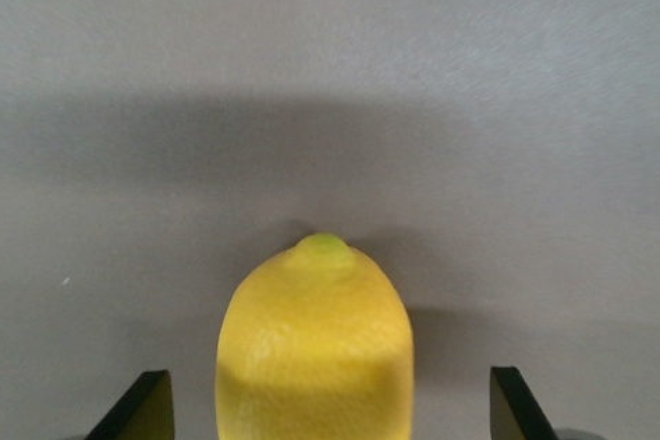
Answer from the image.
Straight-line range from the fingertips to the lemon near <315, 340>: 3 cm.
